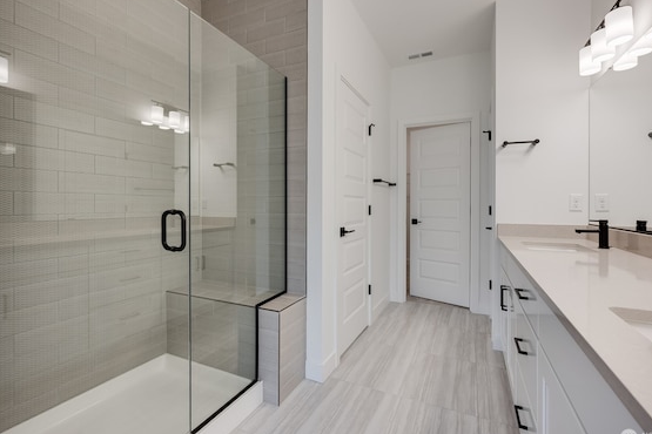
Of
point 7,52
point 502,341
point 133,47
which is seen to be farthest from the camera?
point 502,341

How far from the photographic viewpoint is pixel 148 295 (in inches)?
80.9

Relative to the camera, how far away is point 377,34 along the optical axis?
2964 mm

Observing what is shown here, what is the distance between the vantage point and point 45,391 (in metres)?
1.63

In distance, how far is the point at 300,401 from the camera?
6.16 ft

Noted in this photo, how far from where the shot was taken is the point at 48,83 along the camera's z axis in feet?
4.98

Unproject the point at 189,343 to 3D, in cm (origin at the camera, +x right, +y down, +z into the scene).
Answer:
(-78, 72, 183)

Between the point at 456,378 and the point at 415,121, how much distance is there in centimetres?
261

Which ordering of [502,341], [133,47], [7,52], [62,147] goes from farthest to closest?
[502,341]
[133,47]
[62,147]
[7,52]

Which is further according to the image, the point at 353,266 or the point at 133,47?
the point at 353,266

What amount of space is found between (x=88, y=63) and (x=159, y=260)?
1.17 meters

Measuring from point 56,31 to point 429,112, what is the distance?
3.15m

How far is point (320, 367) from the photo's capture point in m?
2.06

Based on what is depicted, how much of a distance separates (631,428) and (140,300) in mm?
2279

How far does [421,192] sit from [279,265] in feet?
7.38

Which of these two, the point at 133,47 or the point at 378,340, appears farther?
the point at 378,340

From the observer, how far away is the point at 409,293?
4.03m

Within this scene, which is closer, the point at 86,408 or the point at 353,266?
the point at 86,408

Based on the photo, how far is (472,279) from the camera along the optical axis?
3378mm

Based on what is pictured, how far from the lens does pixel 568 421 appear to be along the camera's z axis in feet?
2.39

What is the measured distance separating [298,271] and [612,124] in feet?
7.08

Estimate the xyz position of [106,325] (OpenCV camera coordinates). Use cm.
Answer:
(-129, 64, 189)

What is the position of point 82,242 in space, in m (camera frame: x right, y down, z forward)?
(-1.31, 0.13, 1.73)
